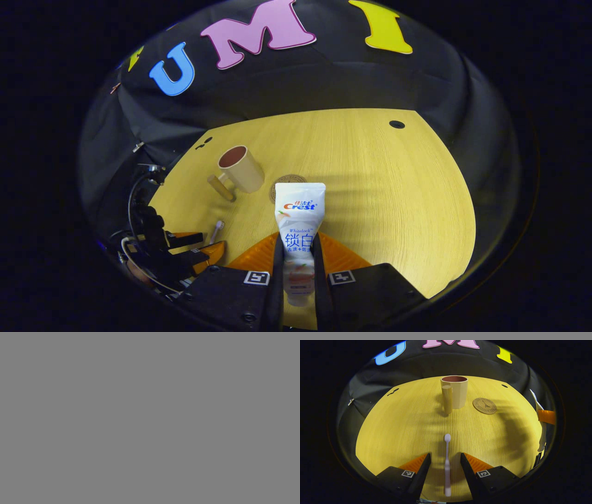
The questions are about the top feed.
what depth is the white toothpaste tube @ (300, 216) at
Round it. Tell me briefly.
Around 0.13m.
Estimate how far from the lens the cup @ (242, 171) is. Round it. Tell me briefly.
Estimated at 0.31m.
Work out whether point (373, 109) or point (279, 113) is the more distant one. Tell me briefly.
Probably point (279, 113).
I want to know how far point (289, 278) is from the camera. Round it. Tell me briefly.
Around 0.08m.
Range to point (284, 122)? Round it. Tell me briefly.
Around 0.57m.
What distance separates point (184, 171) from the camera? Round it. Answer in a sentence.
The depth is 0.56m.
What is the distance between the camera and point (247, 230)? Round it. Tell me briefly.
Somewhere near 0.28m.
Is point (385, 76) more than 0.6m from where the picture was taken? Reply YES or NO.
NO
